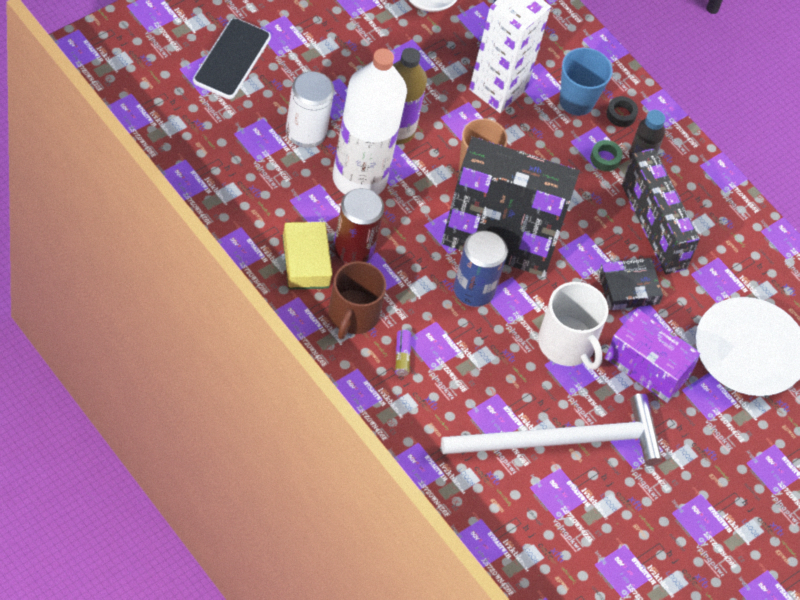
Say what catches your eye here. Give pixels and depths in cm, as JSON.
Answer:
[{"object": "box", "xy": [508, 50], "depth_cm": 382.4}]

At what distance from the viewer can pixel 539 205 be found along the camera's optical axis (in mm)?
3640

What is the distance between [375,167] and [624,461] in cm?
59.8

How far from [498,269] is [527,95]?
43.2 centimetres

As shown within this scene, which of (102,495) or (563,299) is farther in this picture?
(102,495)

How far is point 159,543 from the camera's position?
4377mm

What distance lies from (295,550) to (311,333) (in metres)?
0.425

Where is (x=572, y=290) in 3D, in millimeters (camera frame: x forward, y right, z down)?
(3685, 263, -14)

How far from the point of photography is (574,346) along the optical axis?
365.8 centimetres

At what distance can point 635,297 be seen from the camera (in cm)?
375.6

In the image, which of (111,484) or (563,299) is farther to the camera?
(111,484)

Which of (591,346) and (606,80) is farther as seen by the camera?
(606,80)

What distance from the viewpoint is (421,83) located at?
377.8cm

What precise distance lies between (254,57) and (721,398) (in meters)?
0.940

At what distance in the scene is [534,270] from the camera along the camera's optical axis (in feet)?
12.404

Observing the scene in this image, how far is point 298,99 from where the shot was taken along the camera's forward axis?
3.763m

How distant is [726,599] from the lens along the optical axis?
3529 mm

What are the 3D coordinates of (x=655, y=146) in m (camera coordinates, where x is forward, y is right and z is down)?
(3.883, 0.411, -0.247)
